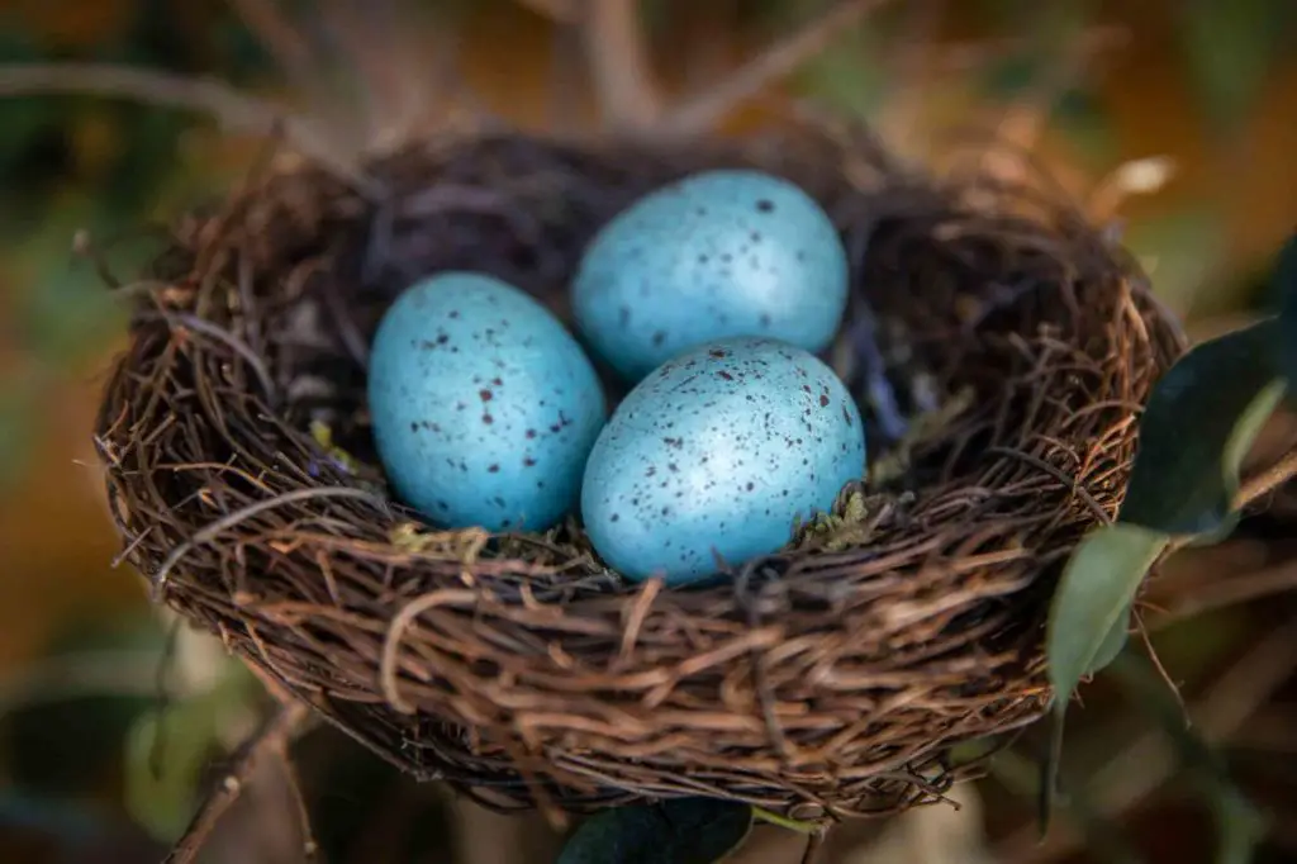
Estimate how far from the lens the green leaf near x=1201, y=432 is. Roughly is fine. Answer: 0.11 metres
Compare the depth of the surface at x=766, y=196 and the blue speckled egg near x=718, y=460; which is closer to the camera? Answer: the blue speckled egg near x=718, y=460
What is the depth value of the twig near x=252, y=513? Roughly is fine. Answer: 0.13 metres
What's the distance from my viewpoint to the surface at x=784, y=290? Roughly is fine. Answer: 0.17 metres
Find the distance between the surface at x=680, y=207 and the camera. Roughly is fine. Answer: 0.18 metres
How far apart, point to point, are the green leaf near x=1201, y=432 and the blue speckled egg near x=718, y=460? Roughly is fine. Answer: 0.05 metres
